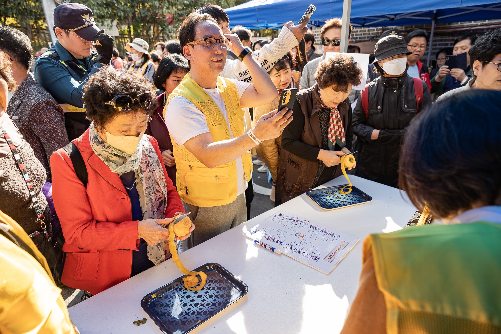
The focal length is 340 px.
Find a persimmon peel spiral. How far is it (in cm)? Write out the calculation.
Pixel: (183, 269)
Edge pixels: (169, 224), (198, 289)
Apparent span = √((198 − 169)² + (289 − 224)²) = 71 px
Physical span ≈ 26.1 cm
Depth = focal length × physical span ÷ apparent span = 340 × 26.1 ÷ 71 = 125.0 cm
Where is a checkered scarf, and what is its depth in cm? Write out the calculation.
Pixel: (334, 125)
Edge pixels: (319, 86), (341, 146)
Apparent span = √((341 − 319)² + (146 − 86)²) = 64 px
Physical span ≈ 37.6 cm
Depth = focal length × physical span ÷ apparent span = 340 × 37.6 ÷ 64 = 199.8 cm
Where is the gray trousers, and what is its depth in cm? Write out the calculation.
Pixel: (215, 219)
Edge pixels: (186, 239), (246, 206)
Apparent span = √((246 − 186)² + (239 − 206)²) = 68 px
Physical span ≈ 32.8 cm
Depth = focal length × physical span ÷ apparent span = 340 × 32.8 ÷ 68 = 164.0 cm
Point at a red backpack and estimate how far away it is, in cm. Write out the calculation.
Pixel: (416, 90)
Edge pixels: (362, 102), (422, 89)
Apparent span = √((422 − 362)² + (102 − 89)²) = 61 px
Physical span ≈ 39.8 cm
Depth = focal length × physical span ÷ apparent span = 340 × 39.8 ÷ 61 = 221.8 cm
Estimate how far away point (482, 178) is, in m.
0.692
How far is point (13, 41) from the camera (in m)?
1.720
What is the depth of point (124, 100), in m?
1.240
